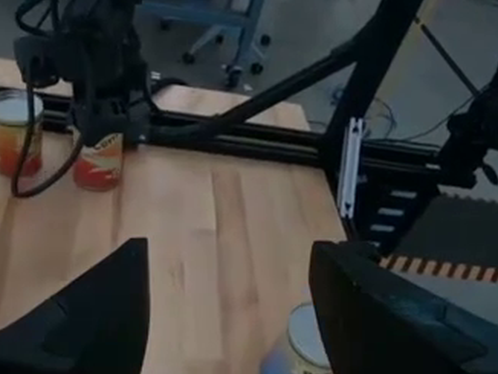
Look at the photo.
How far does the can at <294, 370> sit to either side of the jaws (cm)? Answer: right: 8.6 centimetres
Looking down the gripper's axis, how far ahead of the tips is the can at <294, 370> (cm)? Answer: 29.2 centimetres
